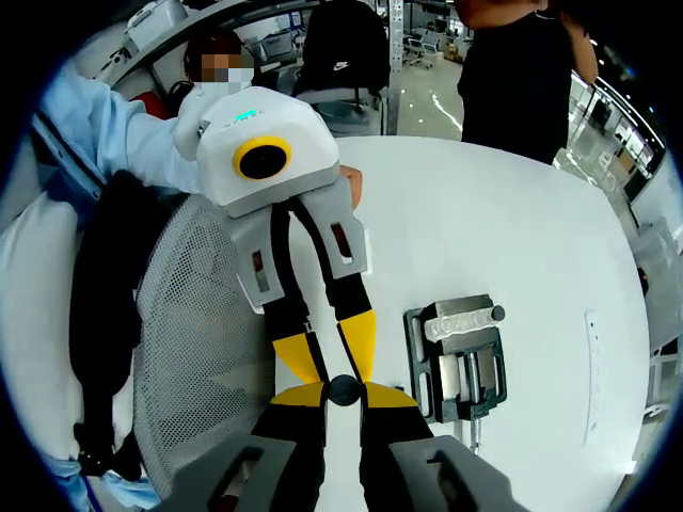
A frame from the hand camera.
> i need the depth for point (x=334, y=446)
22.0 centimetres
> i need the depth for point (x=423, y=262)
31.2 centimetres
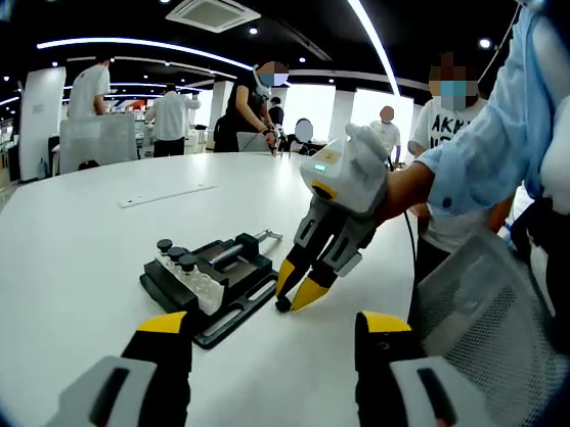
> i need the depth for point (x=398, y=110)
428.4 centimetres
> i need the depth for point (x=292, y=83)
552.5 centimetres
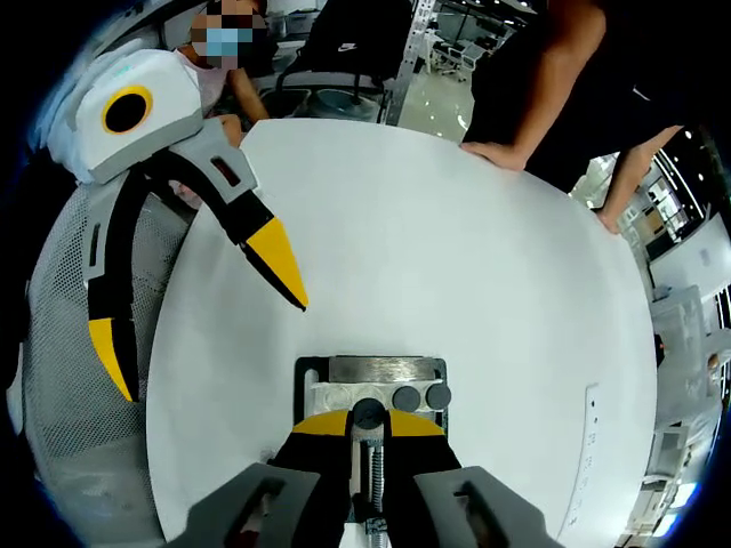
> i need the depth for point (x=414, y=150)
34.3 centimetres
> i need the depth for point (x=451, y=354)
22.6 centimetres
